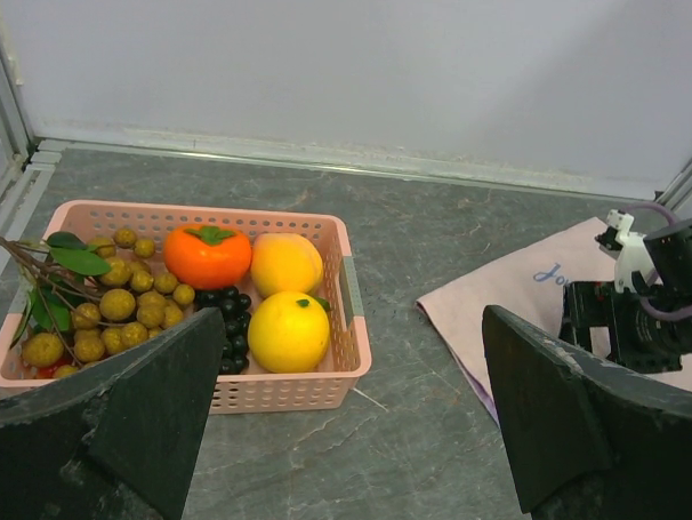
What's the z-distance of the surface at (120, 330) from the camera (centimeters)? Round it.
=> 38cm
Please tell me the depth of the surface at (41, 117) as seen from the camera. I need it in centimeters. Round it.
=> 66cm
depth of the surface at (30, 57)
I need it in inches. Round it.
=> 23in
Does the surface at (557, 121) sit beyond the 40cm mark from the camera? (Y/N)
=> Y
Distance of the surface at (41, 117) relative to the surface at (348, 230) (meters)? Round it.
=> 0.48m
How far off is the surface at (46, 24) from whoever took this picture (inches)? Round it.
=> 22in
